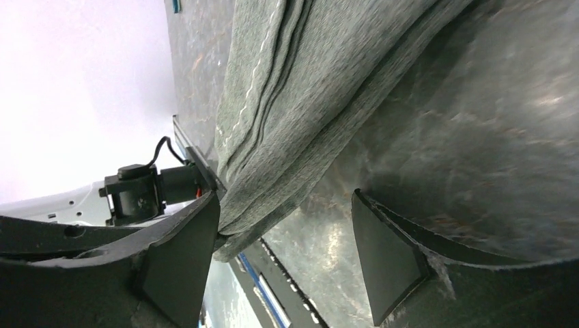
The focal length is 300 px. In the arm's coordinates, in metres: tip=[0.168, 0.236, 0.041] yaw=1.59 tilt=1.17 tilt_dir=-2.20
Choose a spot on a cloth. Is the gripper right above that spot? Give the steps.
Cloth: pixel (274, 108)
Going straight down, the gripper lands at: (284, 198)
Offset right in the picture ≈ -0.064 m
Offset up in the picture ≈ 0.037 m
Picture right, in the arm's axes = (cos(yaw), sin(yaw)) = (cos(1.59), sin(1.59)) = (-0.019, 1.000)
Picture up, in the arm's axes = (-sin(yaw), cos(yaw)) = (-1.000, -0.019)
Move = offset right × picture right + offset up × picture up = -0.064 × (-0.019, 1.000) + 0.037 × (-1.000, -0.019) = (-0.036, -0.065) m
Goal = tip + move = (0.168, 0.236) + (-0.036, -0.065) = (0.132, 0.171) m
Length of the move = √((-0.036)² + (-0.065)²) = 0.074 m
Lined up (within 0.02 m)? 0.074 ≥ 0.02, so no
